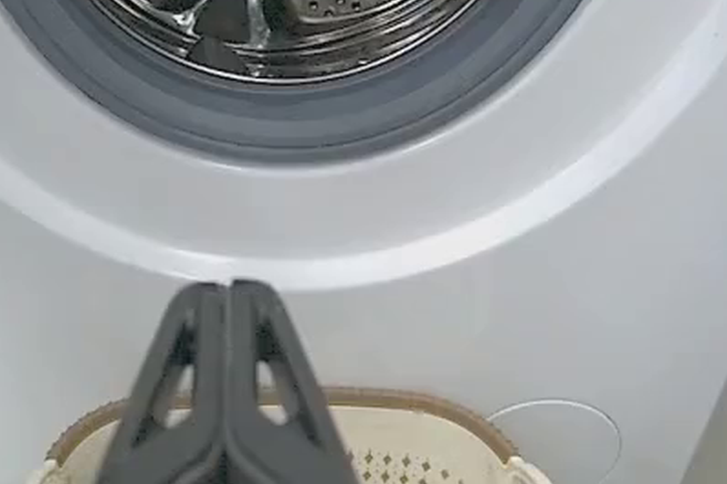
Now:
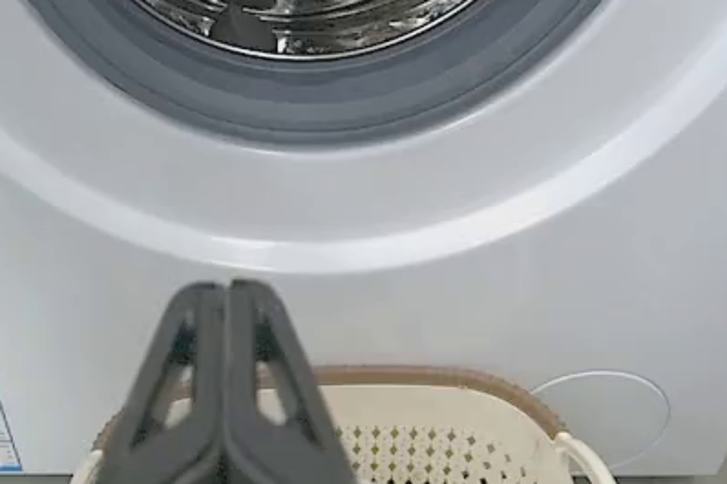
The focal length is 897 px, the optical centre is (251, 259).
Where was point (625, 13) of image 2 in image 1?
[581, 44]
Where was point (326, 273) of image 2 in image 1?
[290, 289]
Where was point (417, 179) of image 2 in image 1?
[378, 200]
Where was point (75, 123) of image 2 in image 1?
[45, 130]
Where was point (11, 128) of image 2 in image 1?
out of view
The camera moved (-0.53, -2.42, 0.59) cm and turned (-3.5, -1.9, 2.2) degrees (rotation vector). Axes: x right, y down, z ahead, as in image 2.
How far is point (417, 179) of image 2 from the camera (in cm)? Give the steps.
In image 1: (378, 200)
Lens distortion: small
Corrected for the turn = (378, 200) rotated by (3.5, 1.9, -2.2) degrees = (406, 139)
Parallax in y = 139 - 179 = -40 px
Pixels from centre = 139 - 259 = -120 px
Depth = (focal length × move down - pixels from centre × move ahead) / parallax = (897 × (-2.42) - (-120) × 0.59) / (-40) = (-2170.74 - (-70.8)) / (-40) = -2099.94 / (-40) = 52.5 cm
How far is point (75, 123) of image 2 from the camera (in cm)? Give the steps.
In image 1: (45, 130)
Lens distortion: small
Corrected for the turn = (45, 130) rotated by (3.5, 1.9, -2.2) degrees = (68, 82)
Parallax in y = 82 - 123 = -41 px
Pixels from centre = 82 - 259 = -177 px
Depth = (focal length × move down - pixels from centre × move ahead) / parallax = (897 × (-2.42) - (-177) × 0.59) / (-41) = (-2170.74 - (-104.43)) / (-41) = -2066.31 / (-41) = 50.4 cm
